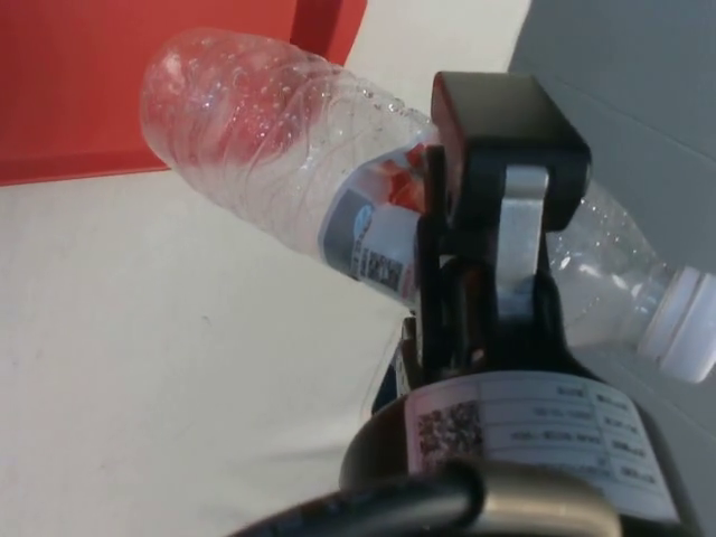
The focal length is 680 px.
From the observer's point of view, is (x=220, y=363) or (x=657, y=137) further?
(x=657, y=137)

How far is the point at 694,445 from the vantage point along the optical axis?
1.286 metres

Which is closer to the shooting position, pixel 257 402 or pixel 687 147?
pixel 257 402

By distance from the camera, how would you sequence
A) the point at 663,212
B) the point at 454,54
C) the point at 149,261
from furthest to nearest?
1. the point at 663,212
2. the point at 454,54
3. the point at 149,261

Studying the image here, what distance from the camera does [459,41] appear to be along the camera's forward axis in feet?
1.870

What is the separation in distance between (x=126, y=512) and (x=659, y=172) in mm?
1000

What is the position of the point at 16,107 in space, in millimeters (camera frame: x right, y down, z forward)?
(-187, -94, 374)

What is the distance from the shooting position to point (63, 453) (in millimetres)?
554

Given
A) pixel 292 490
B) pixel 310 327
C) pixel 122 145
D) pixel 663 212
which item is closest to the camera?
pixel 122 145

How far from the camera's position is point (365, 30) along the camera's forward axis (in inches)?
19.67

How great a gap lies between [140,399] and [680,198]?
97.7 cm

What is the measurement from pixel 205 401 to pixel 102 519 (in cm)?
14.6

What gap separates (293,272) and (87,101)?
250 mm

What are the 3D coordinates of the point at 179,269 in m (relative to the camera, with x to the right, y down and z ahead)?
(-0.137, -0.009, 0.518)

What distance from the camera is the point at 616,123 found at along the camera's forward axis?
48.13 inches

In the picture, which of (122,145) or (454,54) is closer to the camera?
(122,145)

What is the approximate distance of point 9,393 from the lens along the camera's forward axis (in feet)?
1.591

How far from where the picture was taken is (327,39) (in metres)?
0.447

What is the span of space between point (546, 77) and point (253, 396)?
93.6 cm

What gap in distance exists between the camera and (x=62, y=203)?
0.426 meters

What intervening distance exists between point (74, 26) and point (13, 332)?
20.8 centimetres

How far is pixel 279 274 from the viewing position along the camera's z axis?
59.5cm

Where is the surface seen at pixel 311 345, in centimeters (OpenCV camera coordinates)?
(-4.9, 6.5, 68.8)
